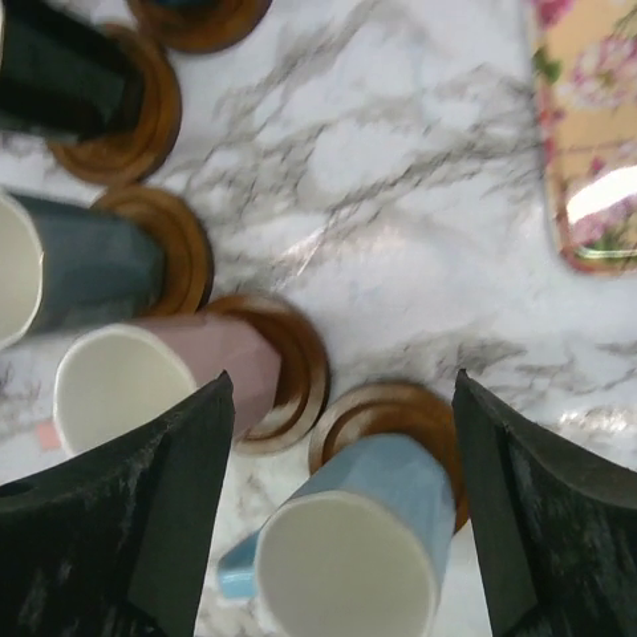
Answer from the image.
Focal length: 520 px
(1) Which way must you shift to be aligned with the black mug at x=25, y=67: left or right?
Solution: left
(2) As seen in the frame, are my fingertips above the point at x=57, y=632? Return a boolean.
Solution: True
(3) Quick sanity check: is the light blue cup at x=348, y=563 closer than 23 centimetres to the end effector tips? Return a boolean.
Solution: True
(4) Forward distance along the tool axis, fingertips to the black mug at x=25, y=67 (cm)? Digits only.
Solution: 17.6
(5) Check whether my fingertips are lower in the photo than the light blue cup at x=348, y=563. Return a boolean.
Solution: False
